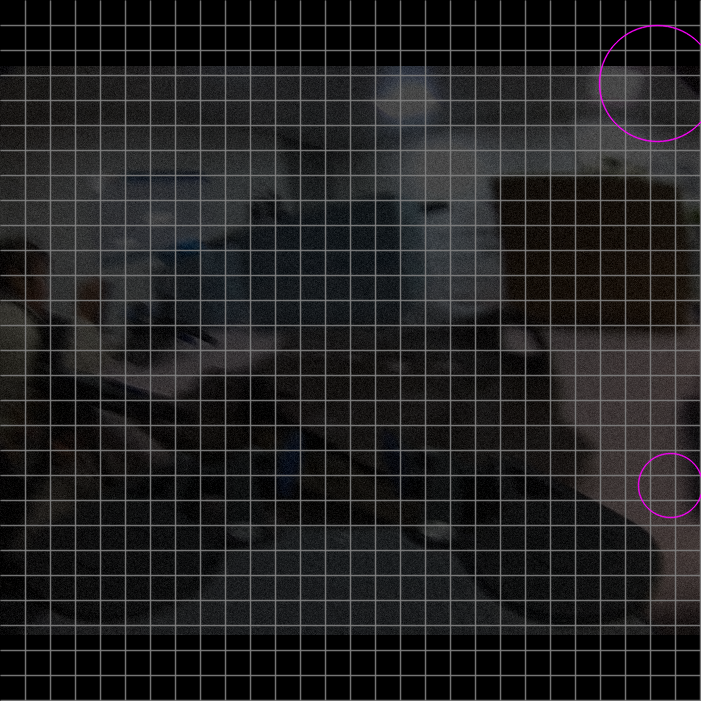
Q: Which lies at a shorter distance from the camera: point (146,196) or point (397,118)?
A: point (146,196)
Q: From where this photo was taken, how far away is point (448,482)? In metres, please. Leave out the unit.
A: 0.07
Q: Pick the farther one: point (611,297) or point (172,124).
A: point (172,124)
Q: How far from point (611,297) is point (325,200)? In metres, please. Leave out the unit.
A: 4.48
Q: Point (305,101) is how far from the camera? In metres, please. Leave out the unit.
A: 2.64
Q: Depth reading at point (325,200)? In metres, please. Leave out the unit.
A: 4.30
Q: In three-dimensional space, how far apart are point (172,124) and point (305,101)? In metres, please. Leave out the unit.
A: 1.39
